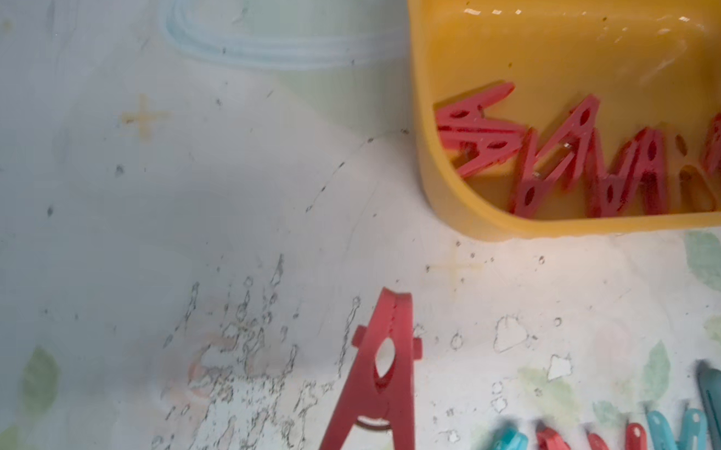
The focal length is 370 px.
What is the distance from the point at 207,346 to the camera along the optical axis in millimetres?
197

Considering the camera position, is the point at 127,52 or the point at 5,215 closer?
the point at 5,215

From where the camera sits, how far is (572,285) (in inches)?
8.12

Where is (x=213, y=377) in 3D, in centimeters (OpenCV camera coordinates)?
(-7.4, 7.4, 19.3)

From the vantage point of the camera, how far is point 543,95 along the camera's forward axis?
0.23 metres

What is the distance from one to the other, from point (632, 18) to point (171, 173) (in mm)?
300

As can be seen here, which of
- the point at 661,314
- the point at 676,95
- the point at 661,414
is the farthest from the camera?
the point at 676,95

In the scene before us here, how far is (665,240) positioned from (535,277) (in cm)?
9.4

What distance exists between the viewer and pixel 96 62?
0.754 feet

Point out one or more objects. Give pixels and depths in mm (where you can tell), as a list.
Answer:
- box [635,61]: 237 mm
- red pin [378,390]

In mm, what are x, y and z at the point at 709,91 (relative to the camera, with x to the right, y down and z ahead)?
(236, -85, 230)

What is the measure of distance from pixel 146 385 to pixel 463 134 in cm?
20.7

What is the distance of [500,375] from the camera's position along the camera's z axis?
0.638 ft

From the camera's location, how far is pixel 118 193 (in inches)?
8.42

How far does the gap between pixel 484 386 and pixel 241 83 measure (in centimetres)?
21.2

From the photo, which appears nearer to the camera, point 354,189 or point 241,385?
point 241,385

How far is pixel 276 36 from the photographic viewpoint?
0.24 metres

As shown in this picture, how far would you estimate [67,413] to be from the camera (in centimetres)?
18.9
